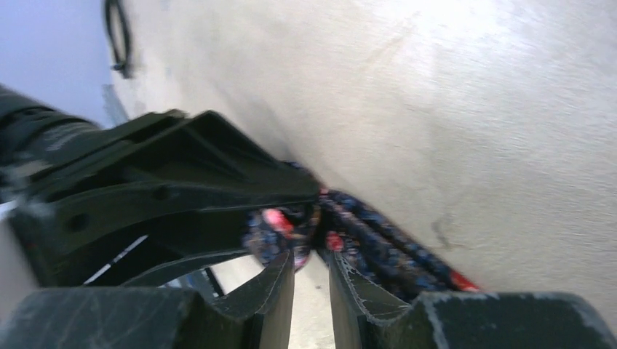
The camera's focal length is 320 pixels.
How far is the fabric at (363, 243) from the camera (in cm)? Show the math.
Physical span ≈ 9.9 cm
Edges: (249, 215), (447, 264)
Span in the image = sqrt((447 - 249)^2 + (264 - 215)^2) = 204 px
Depth = focal length * physical span / span in the image = 320 * 9.9 / 204 = 15.5 cm
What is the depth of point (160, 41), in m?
0.361
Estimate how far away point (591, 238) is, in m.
0.094
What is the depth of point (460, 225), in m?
0.125
